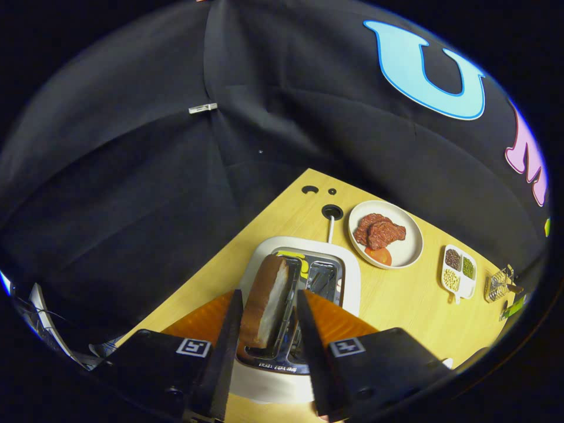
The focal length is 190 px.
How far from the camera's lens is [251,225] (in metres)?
0.439

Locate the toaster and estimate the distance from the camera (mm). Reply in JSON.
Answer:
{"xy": [303, 276], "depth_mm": 184}

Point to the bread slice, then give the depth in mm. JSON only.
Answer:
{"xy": [263, 299], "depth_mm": 121}

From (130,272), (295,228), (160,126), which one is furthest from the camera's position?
(130,272)

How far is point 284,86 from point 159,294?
1.071 metres

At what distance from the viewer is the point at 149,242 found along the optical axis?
60.9 cm

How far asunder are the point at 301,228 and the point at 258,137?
470mm

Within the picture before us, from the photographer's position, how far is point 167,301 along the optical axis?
0.949ft

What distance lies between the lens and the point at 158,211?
2.011ft

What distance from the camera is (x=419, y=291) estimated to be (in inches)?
12.00

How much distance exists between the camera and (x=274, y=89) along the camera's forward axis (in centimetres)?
49.4

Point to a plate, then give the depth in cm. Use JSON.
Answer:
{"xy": [409, 247], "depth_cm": 38.5}

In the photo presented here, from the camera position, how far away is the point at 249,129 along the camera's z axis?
26.09 inches

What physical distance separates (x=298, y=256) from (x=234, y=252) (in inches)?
8.61

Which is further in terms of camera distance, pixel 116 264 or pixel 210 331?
pixel 116 264

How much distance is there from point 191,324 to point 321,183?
544 millimetres

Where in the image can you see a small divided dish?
(459, 271)

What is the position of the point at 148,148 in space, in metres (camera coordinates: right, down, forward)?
(-0.438, -0.248, 0.494)

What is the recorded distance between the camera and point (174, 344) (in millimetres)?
55

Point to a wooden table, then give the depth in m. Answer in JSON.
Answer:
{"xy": [397, 299], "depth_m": 0.298}

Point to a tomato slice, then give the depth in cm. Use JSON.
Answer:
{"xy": [378, 255], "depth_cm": 37.1}

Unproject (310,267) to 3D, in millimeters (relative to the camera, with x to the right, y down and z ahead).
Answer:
(31, 67, 194)

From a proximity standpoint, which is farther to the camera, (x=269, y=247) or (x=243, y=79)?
(x=243, y=79)
